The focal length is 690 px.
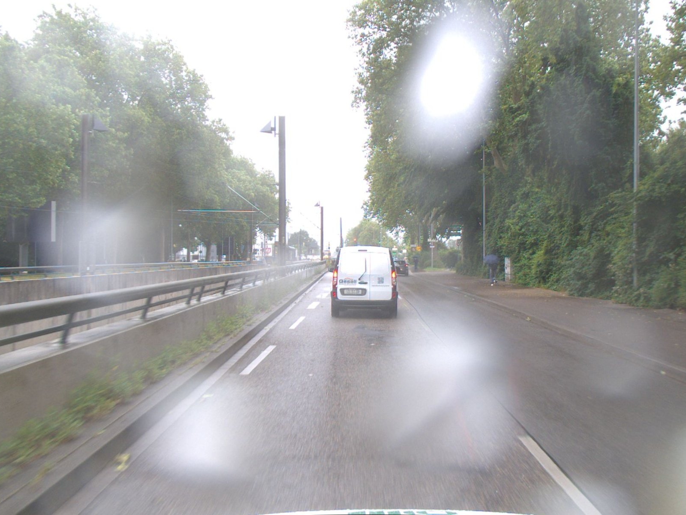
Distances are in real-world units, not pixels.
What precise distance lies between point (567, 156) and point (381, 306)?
14308 millimetres

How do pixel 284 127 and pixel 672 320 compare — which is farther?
pixel 284 127

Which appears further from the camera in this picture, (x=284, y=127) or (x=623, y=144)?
(x=284, y=127)

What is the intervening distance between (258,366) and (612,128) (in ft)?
70.5

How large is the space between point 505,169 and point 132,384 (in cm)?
3966

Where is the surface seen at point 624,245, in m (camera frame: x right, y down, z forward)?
(9.92, -0.40, 24.09)

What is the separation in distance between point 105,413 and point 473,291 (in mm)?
25442

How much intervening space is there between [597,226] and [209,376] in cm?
2131

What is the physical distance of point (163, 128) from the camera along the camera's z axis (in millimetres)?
69178

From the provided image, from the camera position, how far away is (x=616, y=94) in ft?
91.8

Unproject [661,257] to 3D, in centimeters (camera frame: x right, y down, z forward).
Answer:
(974, 1, 2089)

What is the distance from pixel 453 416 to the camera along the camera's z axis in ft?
22.1

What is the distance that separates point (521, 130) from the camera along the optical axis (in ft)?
95.0

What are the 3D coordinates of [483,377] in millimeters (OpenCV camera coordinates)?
(1844, 1502, 9051)

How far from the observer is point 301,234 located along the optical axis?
55.8 feet

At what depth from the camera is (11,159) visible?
4576 cm

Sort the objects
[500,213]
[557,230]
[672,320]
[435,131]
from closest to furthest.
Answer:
[672,320] < [557,230] < [500,213] < [435,131]

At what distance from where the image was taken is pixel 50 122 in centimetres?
4623

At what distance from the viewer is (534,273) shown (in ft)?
115

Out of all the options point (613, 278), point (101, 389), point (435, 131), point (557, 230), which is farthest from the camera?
point (435, 131)

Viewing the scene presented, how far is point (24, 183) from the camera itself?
168 ft

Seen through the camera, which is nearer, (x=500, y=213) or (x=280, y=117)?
(x=280, y=117)

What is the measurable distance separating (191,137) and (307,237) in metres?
56.7
